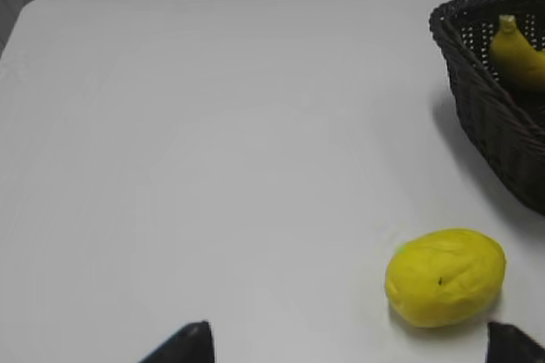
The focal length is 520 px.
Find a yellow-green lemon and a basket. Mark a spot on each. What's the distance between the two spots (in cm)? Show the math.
Yellow-green lemon: pixel (445, 277), depth ≈ 33.2 cm
Basket: pixel (530, 151), depth ≈ 34.7 cm
Offset across the image ≈ 10.0 cm
Depth offset = 34.7 - 33.2 = 1.5 cm
Distance = sqrt(offset across the image^2 + depth offset^2) = sqrt(10.0^2 + 1.5^2) = 10.1 cm
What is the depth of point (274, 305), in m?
0.39
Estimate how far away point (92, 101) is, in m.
0.54
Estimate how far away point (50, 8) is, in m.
0.65
